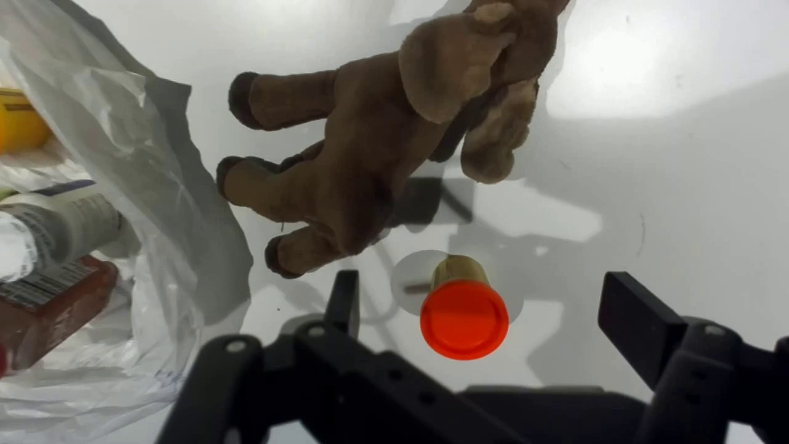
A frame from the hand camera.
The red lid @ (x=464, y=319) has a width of 2.0 in.
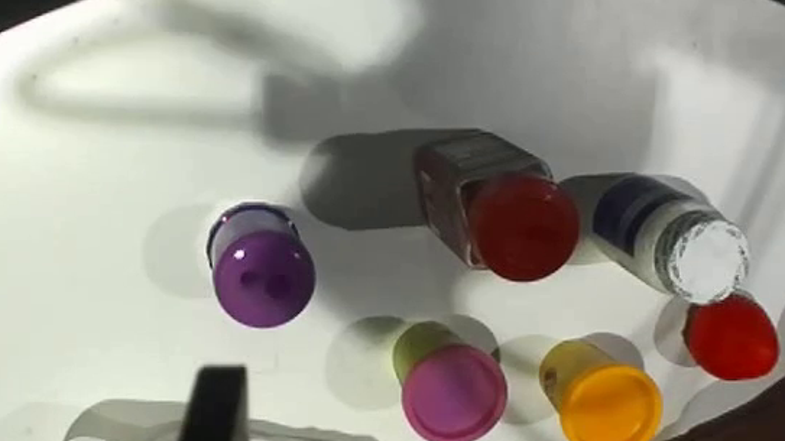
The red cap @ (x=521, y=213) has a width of 1.7 in.
